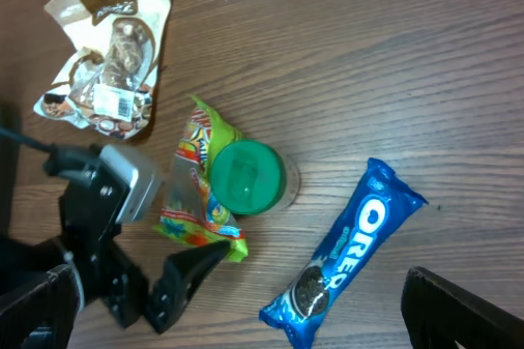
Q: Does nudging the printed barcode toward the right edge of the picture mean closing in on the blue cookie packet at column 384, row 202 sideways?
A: yes
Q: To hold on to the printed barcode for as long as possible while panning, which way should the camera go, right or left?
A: left
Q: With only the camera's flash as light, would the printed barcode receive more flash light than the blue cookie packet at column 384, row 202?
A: no
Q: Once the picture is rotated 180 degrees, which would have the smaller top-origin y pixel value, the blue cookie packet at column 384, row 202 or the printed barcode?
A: the blue cookie packet
